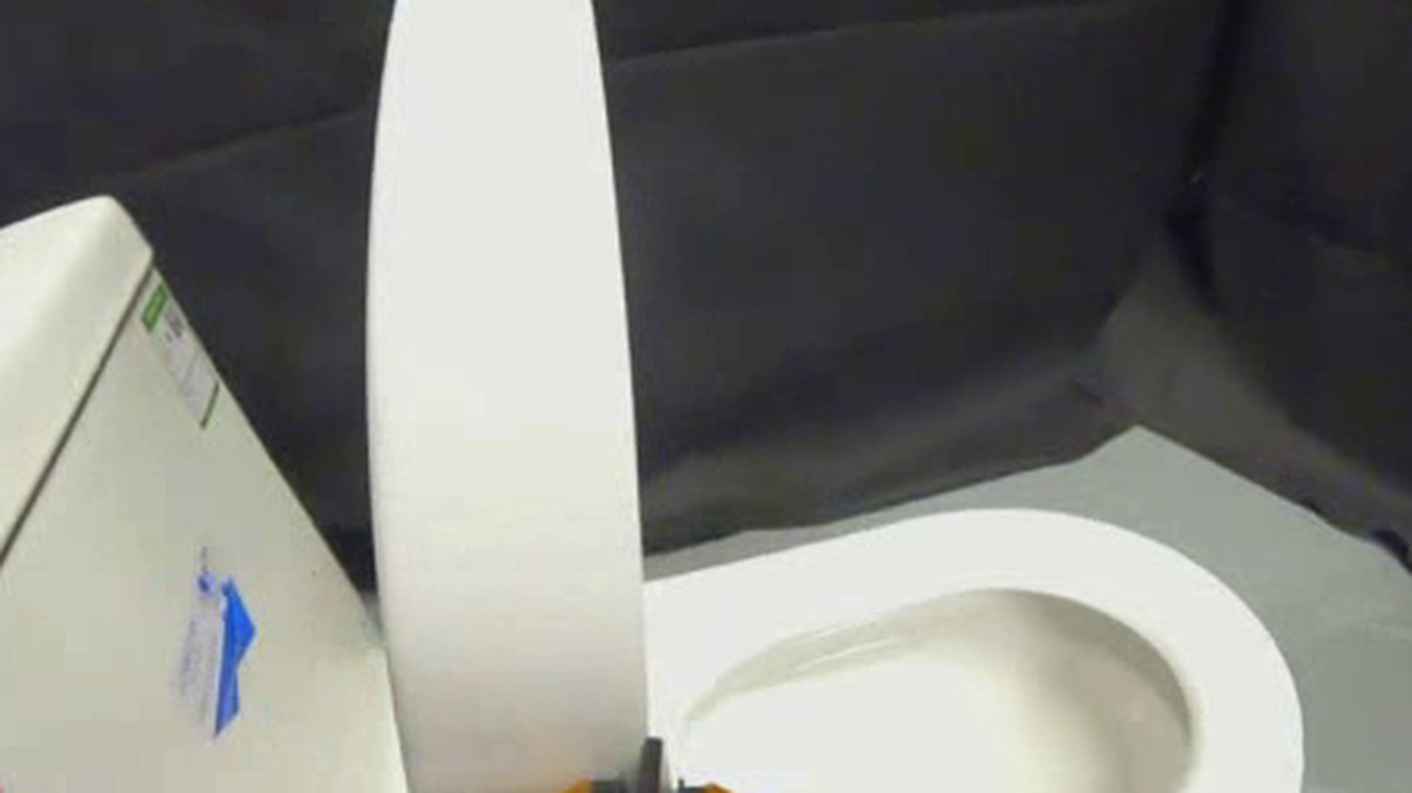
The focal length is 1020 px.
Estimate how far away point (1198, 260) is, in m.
1.110
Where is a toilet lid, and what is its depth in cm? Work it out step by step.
Pixel: (498, 304)
Opposite edges: (369, 402), (628, 390)
Span in the image = √((628 - 369)² + (402 - 390)²) = 259 px
Actual span ≈ 3.4 cm
Distance = focal length · actual span / span in the image = 1020 · 3.4 / 259 = 13.4 cm
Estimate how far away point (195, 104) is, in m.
0.688
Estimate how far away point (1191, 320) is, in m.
1.140
